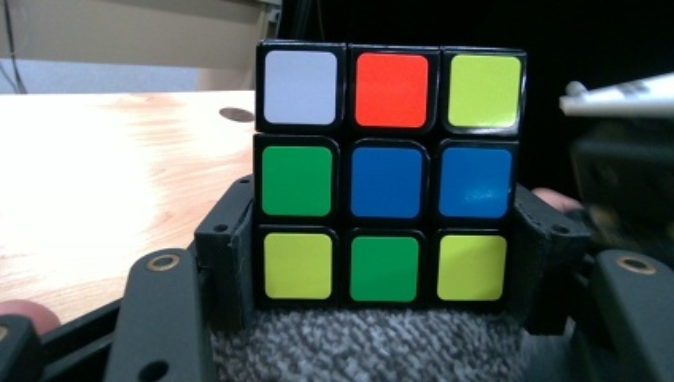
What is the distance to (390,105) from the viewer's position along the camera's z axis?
3.05 inches

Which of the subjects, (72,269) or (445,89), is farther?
(72,269)

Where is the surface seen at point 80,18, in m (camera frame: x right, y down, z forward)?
(-0.925, -0.623, 1.240)

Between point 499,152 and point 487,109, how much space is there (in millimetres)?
10

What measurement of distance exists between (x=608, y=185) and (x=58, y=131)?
416 mm

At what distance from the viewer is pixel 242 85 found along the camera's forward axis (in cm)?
191.2

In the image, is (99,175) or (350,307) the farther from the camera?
(99,175)

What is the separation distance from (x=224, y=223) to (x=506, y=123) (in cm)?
6.8

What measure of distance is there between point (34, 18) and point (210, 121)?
1.224 m

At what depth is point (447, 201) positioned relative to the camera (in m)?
0.082

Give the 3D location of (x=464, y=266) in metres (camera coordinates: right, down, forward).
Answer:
(0.032, 0.019, 0.084)

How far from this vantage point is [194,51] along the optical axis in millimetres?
1616

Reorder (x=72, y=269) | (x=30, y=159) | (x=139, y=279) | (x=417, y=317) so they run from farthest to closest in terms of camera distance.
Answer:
(x=30, y=159) > (x=72, y=269) > (x=417, y=317) > (x=139, y=279)

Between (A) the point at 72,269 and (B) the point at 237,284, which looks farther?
(A) the point at 72,269

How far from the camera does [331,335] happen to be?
8.1cm

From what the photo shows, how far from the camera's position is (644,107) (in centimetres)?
11.8

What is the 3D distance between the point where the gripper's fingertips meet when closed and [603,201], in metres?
0.108

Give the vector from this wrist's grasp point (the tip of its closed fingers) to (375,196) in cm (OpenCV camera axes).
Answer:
(-0.1, -0.5, -3.1)

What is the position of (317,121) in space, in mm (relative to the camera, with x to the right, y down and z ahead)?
(-4, -16, 79)

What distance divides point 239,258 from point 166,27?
1.718m

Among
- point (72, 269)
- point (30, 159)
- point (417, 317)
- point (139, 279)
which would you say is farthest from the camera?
point (30, 159)

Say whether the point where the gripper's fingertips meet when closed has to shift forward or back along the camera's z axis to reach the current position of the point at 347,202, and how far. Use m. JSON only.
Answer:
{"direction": "back", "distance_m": 0.030}

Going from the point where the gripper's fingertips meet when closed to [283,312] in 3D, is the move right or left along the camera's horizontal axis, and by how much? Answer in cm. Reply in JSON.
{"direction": "left", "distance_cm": 2.4}

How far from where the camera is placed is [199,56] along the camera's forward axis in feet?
5.398

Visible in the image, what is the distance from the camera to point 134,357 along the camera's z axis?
4.7 centimetres

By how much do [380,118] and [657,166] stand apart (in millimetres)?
111

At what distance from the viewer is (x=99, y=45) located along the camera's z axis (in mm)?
1324
